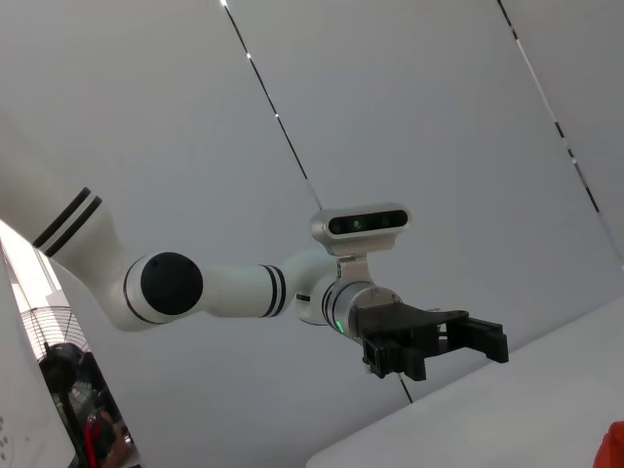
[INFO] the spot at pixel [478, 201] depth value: 97.6 centimetres
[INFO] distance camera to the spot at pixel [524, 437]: 66.7 centimetres
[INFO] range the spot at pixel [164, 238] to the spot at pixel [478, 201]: 51.0 centimetres
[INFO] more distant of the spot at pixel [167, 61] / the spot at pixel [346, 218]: the spot at pixel [167, 61]
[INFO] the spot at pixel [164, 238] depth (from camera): 91.8 centimetres
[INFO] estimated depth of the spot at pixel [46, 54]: 89.4 centimetres
